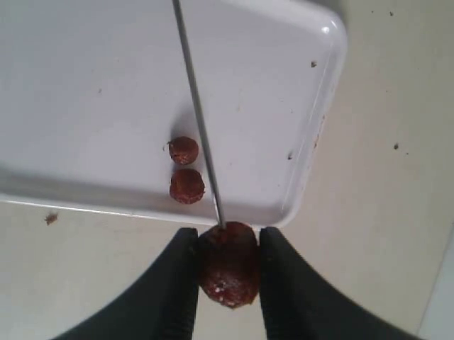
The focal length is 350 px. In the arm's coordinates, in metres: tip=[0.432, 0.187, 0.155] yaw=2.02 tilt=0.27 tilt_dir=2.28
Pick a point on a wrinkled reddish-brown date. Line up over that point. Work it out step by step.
Wrinkled reddish-brown date: pixel (228, 264)
Going straight down, the gripper lands at: (230, 254)
Gap right in the picture ≈ -0.004 m
Gap up in the picture ≈ 0.003 m
Picture right, in the arm's axes = (cos(yaw), sin(yaw)) = (cos(2.02), sin(2.02)) = (-0.434, 0.901)
Picture up, in the arm's axes = (-sin(yaw), cos(yaw)) = (-0.901, -0.434)
Move = gap right × picture right + gap up × picture up = -0.004 × (-0.434, 0.901) + 0.003 × (-0.901, -0.434) = (-0.001, -0.005) m
Target = tip + move = (0.432, 0.187) + (-0.001, -0.005) = (0.431, 0.182) m
Distance to move = √((-0.001)² + (-0.005)²) = 0.005 m
Lined up to begin with (within 0.02 m)? 0.005 < 0.02, so yes
